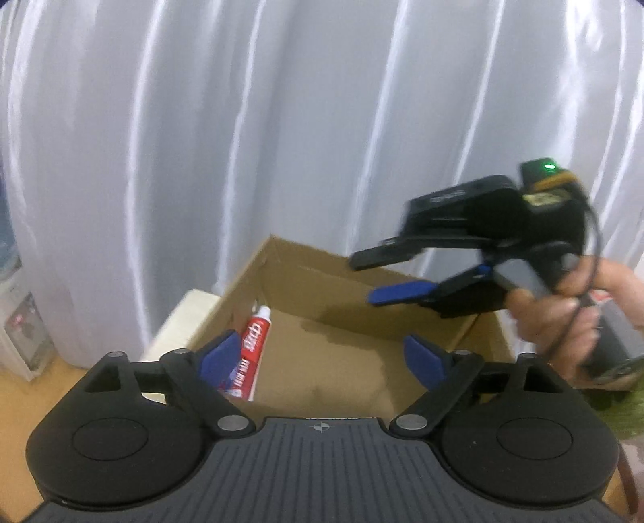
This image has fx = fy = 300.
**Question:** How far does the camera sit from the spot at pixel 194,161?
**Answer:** 0.40 m

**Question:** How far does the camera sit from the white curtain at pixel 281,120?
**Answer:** 0.40 m

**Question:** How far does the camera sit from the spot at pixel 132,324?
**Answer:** 0.53 m

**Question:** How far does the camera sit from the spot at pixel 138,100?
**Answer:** 0.30 m

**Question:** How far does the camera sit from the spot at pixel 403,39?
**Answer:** 0.31 m

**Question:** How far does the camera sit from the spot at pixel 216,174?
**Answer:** 0.44 m

